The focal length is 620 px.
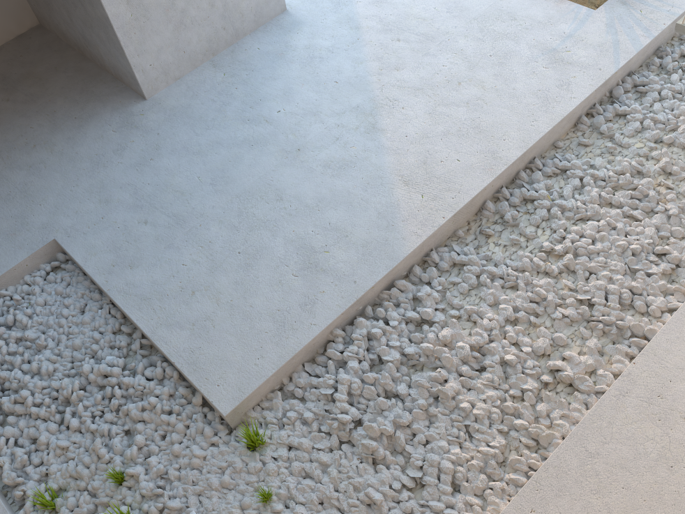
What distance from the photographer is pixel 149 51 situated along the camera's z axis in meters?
3.01

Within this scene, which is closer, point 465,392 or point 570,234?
point 465,392

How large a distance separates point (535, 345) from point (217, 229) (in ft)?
4.31

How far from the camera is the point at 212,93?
3.09m

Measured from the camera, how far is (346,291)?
2.26m

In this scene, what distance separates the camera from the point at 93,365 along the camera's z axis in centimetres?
225

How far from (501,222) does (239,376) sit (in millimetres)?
1212

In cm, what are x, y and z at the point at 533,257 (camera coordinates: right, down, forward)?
(73, 0, 239)

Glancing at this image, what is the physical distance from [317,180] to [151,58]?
110 cm

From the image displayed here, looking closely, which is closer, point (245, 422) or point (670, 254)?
point (245, 422)

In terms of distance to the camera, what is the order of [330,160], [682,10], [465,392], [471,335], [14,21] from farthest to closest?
[14,21]
[682,10]
[330,160]
[471,335]
[465,392]

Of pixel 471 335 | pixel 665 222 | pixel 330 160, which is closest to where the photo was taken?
pixel 471 335

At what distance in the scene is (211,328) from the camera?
7.29 ft

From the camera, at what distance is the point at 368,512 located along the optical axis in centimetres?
184

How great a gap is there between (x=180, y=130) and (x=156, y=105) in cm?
25

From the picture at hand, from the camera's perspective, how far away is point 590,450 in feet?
6.04

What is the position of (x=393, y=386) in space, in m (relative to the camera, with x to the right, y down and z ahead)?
(0.18, 0.44, 2.07)

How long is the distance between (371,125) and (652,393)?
5.22ft

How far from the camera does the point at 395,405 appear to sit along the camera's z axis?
203cm

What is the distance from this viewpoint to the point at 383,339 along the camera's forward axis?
2158 mm

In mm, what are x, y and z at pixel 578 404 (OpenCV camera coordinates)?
(765, 478, 1962)

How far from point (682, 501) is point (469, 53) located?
2156mm

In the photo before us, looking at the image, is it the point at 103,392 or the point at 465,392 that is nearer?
the point at 465,392
